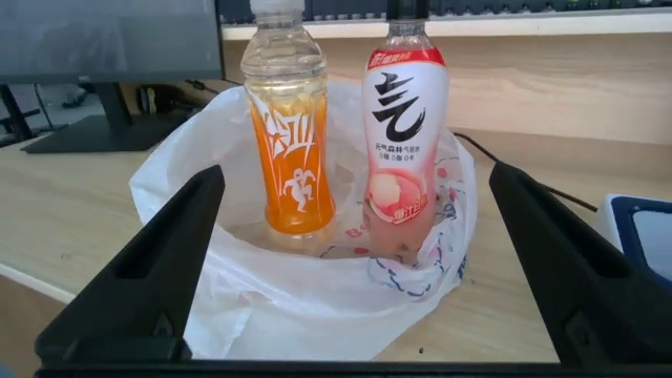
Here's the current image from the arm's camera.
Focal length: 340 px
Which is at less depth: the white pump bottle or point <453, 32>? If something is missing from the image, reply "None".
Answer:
None
what is distance of the orange bottle to the camera
(in inches) Digits only. If something is missing from the image, reply "None".
Answer:
11.3
How far does the pink bottle lie from the point of view of this shot (inches)? Digits only. If something is missing from the image, reply "None".
Answer:
10.3
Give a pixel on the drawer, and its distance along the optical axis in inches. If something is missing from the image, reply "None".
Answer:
None
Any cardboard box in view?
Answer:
nope
